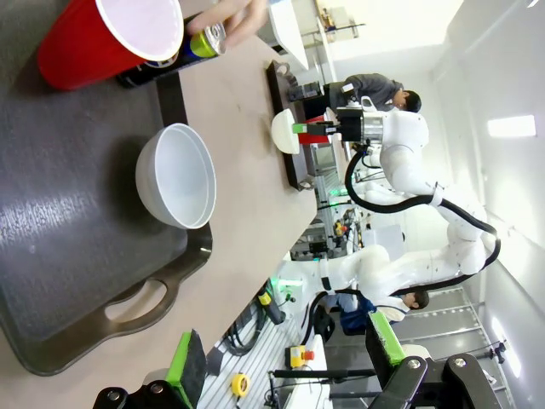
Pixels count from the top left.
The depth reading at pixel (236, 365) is 766 millimetres.
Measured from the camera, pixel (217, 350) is 683 millimetres away.
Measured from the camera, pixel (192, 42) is 297 millimetres away.
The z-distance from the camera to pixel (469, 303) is 3949 millimetres.
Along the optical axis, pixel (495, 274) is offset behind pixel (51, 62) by 3157 millimetres.
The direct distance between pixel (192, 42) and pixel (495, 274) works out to 4557 millimetres.
